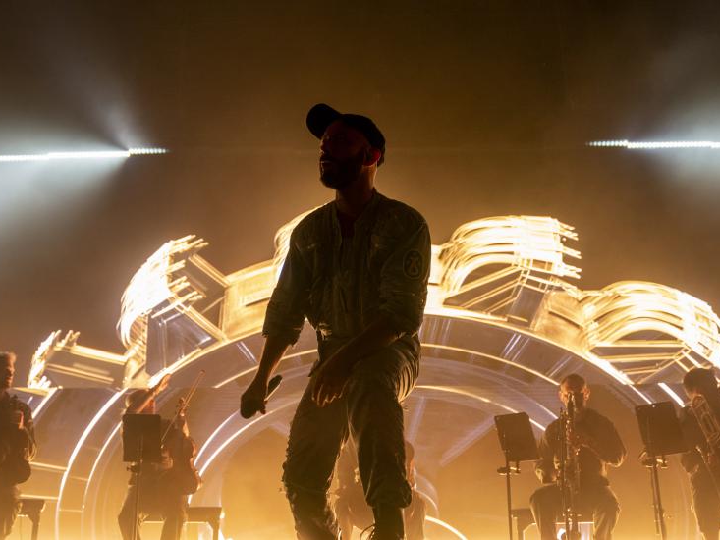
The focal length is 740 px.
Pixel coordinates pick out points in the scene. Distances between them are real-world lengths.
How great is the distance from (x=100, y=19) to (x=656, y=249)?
227 inches

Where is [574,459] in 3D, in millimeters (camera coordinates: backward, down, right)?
(-5493, 1382, 1563)

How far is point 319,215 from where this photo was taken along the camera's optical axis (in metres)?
2.48

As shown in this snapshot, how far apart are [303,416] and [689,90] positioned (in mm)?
6463

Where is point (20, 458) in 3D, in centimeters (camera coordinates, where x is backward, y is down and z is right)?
(-528, 135, -244)

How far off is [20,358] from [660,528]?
5683 mm

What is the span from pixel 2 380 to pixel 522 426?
12.4ft

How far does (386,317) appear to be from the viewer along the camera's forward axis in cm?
209

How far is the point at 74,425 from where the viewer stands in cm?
624

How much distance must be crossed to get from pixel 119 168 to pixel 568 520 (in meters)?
5.45

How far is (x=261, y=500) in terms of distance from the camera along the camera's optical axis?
19.7 feet

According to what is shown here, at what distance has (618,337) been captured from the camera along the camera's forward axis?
22.1 feet

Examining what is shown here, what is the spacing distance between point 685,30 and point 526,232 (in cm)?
235

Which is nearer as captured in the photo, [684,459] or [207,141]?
[684,459]

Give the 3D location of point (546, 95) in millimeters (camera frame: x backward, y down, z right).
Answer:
(-7424, -1724, 1843)

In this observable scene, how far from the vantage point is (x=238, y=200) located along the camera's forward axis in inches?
292

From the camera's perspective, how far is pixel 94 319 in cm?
710

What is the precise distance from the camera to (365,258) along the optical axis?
7.45 ft

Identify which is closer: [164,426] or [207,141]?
[164,426]

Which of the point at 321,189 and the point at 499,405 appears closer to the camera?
the point at 499,405

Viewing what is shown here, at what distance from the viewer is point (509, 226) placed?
720cm
